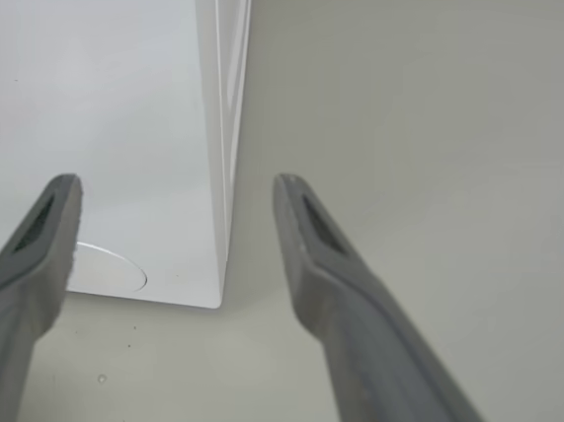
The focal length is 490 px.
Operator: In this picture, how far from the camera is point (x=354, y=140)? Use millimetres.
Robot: Maybe 573 mm.
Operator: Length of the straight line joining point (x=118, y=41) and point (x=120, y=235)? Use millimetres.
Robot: Straight line: 170 mm.
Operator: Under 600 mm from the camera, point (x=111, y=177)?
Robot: Yes.
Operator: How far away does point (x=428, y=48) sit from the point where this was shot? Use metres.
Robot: Roughly 0.660 m from the viewpoint.
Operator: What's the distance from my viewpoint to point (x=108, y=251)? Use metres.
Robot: Point (x=108, y=251) sits about 0.339 m away.
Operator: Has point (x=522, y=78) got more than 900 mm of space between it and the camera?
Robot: No.
